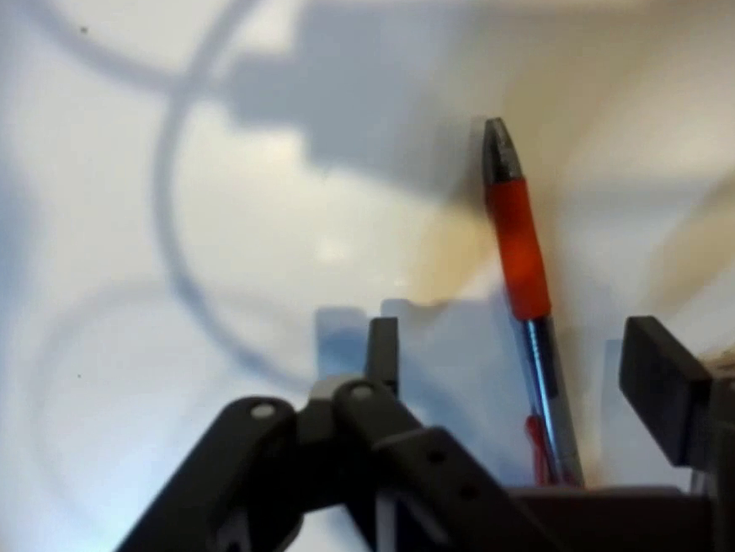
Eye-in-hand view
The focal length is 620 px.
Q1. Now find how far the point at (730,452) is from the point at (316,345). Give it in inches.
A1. 4.6 in

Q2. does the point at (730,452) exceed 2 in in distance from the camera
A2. yes

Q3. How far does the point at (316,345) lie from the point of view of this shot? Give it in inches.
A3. 7.3 in

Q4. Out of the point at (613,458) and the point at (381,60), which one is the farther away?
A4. the point at (613,458)

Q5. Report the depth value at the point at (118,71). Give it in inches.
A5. 6.6 in

